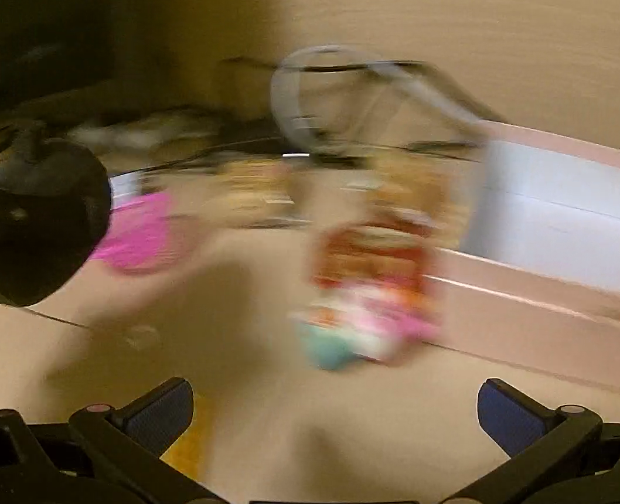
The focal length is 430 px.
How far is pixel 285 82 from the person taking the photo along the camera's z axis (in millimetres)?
443

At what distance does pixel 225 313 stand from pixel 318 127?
0.817 ft

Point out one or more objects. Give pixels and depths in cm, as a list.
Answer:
- packets (375,264): 25.6 cm
- pink box (592,234): 29.0 cm

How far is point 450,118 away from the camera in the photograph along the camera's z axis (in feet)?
1.277

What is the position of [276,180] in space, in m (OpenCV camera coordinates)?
(-0.026, -0.055, 0.333)

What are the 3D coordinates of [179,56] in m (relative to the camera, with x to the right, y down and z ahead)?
(-0.160, -0.239, 0.481)

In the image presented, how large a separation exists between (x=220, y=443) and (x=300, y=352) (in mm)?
68

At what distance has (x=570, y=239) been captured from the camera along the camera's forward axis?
28.7cm

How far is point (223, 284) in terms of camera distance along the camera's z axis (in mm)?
284

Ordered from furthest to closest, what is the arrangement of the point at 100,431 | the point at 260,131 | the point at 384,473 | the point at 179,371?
the point at 260,131 > the point at 179,371 > the point at 384,473 > the point at 100,431

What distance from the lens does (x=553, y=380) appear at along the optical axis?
200 millimetres

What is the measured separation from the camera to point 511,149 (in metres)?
0.325

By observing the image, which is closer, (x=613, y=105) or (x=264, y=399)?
(x=264, y=399)

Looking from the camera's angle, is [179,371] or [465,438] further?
[179,371]

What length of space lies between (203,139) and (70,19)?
20.6 cm

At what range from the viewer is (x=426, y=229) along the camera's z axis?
0.969ft

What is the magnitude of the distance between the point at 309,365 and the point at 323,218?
0.453 ft

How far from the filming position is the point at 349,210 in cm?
34.0
